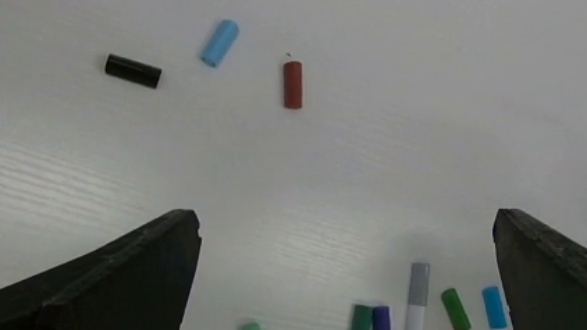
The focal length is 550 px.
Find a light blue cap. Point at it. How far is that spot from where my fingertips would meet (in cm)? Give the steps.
Where the fingertips would meet: at (345, 219), depth ≈ 14.9 cm
Light blue cap: at (497, 319), depth ≈ 41.5 cm
Forward = object depth - fingertip depth = 41.5 - 14.9 = 26.6 cm
Right of the fingertips ≈ 10.5 cm
Down from the fingertips ≈ 10.6 cm
Straight-line distance = √(forward² + right² + down²) = √(26.6² + 10.5² + 10.6²) = 30.5 cm
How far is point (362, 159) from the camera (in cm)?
38.6
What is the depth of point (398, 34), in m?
0.41
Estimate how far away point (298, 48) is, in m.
0.38
